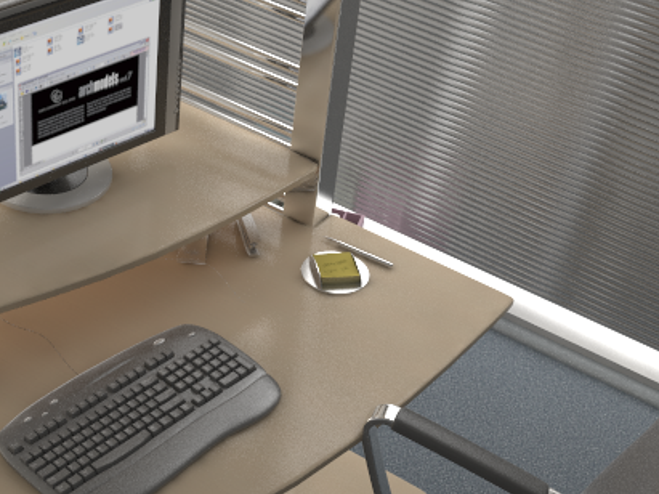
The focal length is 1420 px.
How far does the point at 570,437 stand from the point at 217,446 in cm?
143

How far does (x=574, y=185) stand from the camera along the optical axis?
360 centimetres

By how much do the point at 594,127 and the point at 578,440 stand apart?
0.76 metres

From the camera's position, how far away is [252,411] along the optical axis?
2.39 m

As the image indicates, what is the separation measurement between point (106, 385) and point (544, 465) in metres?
1.40

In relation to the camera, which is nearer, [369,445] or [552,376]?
[369,445]

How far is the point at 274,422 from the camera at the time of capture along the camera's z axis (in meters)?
2.39

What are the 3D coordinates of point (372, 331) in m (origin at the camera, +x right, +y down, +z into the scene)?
(0.08, 0.15, 2.62)

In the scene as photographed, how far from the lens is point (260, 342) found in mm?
2555

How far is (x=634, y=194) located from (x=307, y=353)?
50.4 inches

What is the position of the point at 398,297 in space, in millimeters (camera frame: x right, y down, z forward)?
(128, 95, 2704)

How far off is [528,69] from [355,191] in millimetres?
697

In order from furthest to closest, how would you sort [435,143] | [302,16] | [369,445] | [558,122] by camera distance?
[435,143] → [558,122] → [302,16] → [369,445]

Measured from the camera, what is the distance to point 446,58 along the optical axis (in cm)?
363

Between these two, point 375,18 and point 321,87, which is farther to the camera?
point 375,18

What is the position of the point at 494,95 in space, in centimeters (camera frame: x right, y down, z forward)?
(41, -38, 360)

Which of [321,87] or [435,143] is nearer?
[321,87]

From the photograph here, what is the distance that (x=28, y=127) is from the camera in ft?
7.91

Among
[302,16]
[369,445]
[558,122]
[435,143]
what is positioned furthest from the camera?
[435,143]

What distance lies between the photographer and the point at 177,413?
235 cm

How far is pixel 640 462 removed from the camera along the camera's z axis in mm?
2103

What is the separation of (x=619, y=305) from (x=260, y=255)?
1.28 m

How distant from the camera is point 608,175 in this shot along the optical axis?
353cm
